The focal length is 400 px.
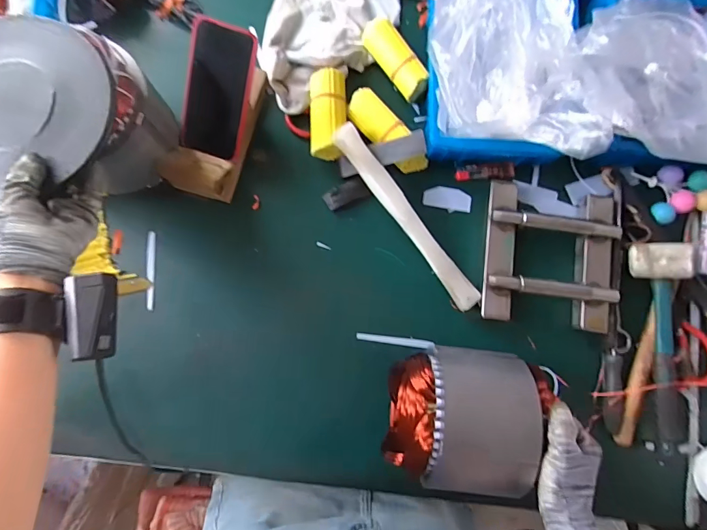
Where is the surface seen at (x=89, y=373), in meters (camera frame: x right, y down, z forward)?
(-0.345, 0.141, 0.526)

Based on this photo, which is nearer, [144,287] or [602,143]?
[602,143]

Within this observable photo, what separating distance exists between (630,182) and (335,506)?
0.623 metres

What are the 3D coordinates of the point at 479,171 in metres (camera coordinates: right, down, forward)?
(0.185, -0.137, 0.596)

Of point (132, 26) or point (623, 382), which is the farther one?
point (132, 26)

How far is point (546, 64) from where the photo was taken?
0.494m

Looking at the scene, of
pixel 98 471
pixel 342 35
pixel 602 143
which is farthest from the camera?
pixel 98 471

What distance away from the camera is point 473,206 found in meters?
0.578

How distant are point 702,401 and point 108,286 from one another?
751 mm

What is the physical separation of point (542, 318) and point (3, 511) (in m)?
0.571

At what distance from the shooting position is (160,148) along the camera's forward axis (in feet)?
1.714

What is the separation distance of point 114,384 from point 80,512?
0.479m

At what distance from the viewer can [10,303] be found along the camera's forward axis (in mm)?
308

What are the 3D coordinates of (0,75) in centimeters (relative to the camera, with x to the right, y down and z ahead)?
(-35.1, -18.9, 40.2)

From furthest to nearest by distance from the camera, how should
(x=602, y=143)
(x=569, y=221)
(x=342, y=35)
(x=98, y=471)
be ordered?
(x=98, y=471)
(x=342, y=35)
(x=569, y=221)
(x=602, y=143)

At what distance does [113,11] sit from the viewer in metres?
0.573

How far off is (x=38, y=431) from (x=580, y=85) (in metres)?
0.642

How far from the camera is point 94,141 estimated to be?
40.0 cm

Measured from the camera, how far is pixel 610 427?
1.829ft

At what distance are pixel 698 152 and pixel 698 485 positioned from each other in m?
0.441

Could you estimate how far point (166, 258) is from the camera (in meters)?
0.567

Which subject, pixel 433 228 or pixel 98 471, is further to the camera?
pixel 98 471

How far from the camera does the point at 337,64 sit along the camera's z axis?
1.906 ft
